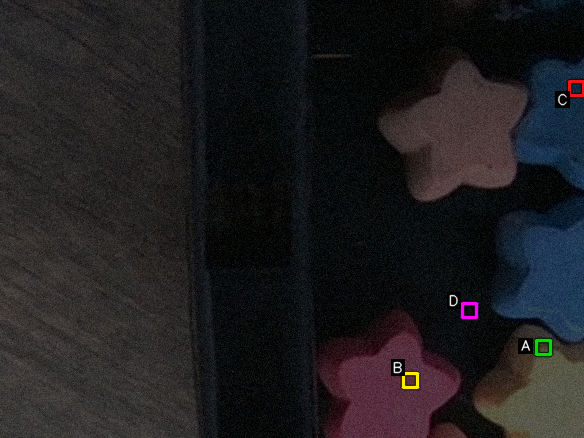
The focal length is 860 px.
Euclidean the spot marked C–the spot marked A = 4.1 centimeters
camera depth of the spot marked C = 13.4 centimeters
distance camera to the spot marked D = 14.8 centimeters
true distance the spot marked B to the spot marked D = 2.0 centimeters
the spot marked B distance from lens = 13.5 centimeters
